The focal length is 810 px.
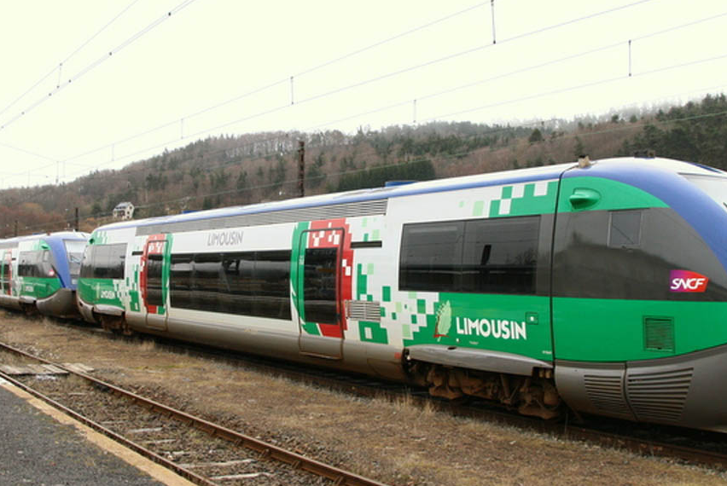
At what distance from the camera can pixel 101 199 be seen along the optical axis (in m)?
62.9

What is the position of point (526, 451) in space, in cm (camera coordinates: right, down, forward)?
(176, 225, 870)

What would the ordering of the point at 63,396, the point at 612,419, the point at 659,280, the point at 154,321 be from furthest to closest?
1. the point at 154,321
2. the point at 63,396
3. the point at 612,419
4. the point at 659,280

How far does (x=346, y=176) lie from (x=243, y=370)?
25307 millimetres

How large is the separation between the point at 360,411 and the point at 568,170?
451 cm

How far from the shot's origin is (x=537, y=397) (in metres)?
9.73

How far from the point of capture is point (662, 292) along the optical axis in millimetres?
8118

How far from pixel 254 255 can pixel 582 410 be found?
8.10 metres

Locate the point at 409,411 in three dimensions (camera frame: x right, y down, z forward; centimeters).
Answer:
(63, 233, 1116)

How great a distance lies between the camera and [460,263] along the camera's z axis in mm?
10548

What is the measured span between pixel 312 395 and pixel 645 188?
6.56 meters

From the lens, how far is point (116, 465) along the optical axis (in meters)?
8.17

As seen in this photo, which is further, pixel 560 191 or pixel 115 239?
pixel 115 239

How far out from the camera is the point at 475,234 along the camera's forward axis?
10369 mm

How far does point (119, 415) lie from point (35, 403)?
1.32 m

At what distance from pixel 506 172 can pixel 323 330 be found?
14.5 feet

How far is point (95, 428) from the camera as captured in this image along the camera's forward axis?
402 inches

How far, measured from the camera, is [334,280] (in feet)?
42.9

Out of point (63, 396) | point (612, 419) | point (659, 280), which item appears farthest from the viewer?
point (63, 396)

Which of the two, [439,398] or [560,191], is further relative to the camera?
[439,398]

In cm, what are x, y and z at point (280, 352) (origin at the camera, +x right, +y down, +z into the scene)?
(-153, 202, 1487)

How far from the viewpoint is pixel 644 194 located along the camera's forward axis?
8505mm
